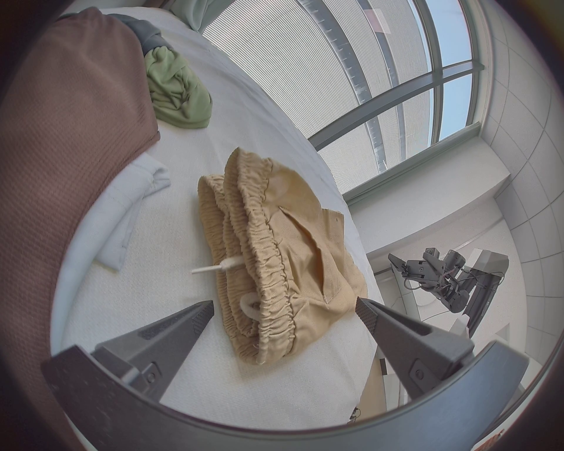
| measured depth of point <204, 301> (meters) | 0.087 |
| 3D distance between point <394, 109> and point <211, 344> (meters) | 1.917 |
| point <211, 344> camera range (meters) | 0.081 |
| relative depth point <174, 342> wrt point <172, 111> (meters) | -0.070 |
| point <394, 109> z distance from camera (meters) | 1.030 |
